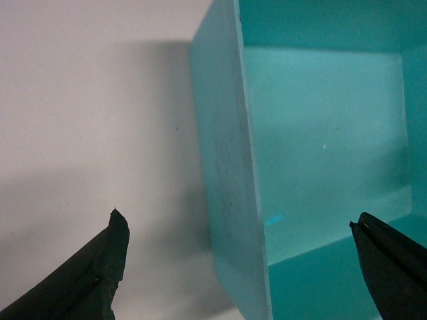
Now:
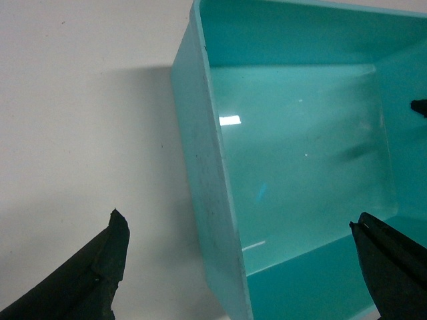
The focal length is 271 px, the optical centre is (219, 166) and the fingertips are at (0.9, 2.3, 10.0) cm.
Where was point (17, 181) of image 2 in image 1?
[20, 157]
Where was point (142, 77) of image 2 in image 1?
[158, 52]
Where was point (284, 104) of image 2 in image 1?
[307, 90]
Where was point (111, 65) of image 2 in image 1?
[125, 36]
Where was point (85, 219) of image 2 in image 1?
[92, 202]
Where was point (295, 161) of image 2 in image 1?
[314, 152]
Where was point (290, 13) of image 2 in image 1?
out of view
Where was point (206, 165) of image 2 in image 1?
[227, 151]
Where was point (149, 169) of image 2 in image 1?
[162, 152]
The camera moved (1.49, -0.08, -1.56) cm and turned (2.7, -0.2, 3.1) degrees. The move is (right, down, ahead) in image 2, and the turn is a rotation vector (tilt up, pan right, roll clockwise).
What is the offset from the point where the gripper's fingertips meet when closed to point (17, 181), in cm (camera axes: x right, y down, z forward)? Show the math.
Same point in image 1: (20, 157)
Lens distortion: small
With the camera's turn undone = (20, 157) rotated by (-2.7, 0.2, -3.1) degrees = (22, 181)
Shift in x = 22 - 17 = 5 px, too small to triangulate
Depth ~ 19.6 cm
Right of the camera ~ -14.8 cm
Down from the camera ~ 1.1 cm
From the fingertips = (right, down, depth) - fingertips = (-14.8, 1.1, 19.6) - (0.9, 2.3, 10.0) = (-15.7, -1.2, 9.6) cm
Is that point where the fingertips would close? no
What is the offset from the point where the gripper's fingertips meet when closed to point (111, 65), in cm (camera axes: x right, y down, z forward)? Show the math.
Same point in image 1: (125, 36)
Lens distortion: small
With the camera's turn undone = (125, 36) rotated by (-2.7, 0.2, -3.1) degrees = (122, 57)
Shift in x = 122 - 111 = 11 px
Pixels from centre = 122 - 219 = -97 px
Depth = (focal length * move right - pixels from centre * move ahead) / shift = (271 * 1.49 - (-97) * (-1.56)) / 11 = (403.79 - 151.32) / 11 = 252.47 / 11 = 23.0 cm
Right of the camera = (x - centre x) * depth / focal length = (111 - 219) * 23.0 / 271 = -9.2 cm
Down from the camera = (y - centre y) * depth / focal length = (65 - 166) * 23.0 / 271 = -8.6 cm
From the fingertips = (right, down, depth) - fingertips = (-9.2, -8.6, 23.0) - (0.9, 2.3, 10.0) = (-10.1, -10.9, 13.0) cm
Is that point where the fingertips would close? no
